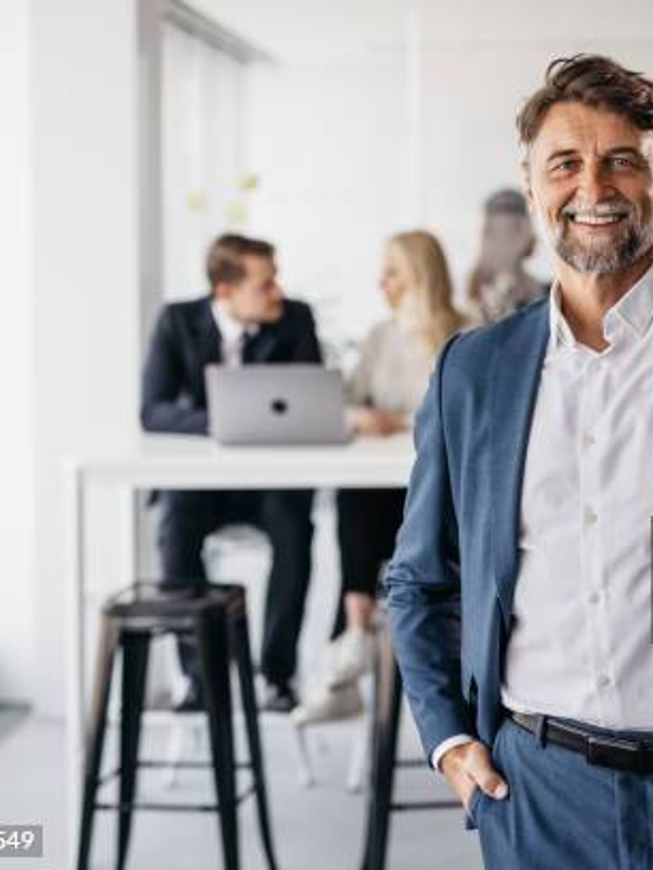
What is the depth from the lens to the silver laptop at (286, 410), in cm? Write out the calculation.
Edge pixels: (206, 406), (346, 403)
True size across the view ~ 31.3 cm
Apparent size = sqrt((346 - 206)**2 + (406 - 403)**2) = 140 px
Focal length ~ 1630 px
Depth = focal length * true size / apparent size = 1630 * 31.3 / 140 = 364.4 cm
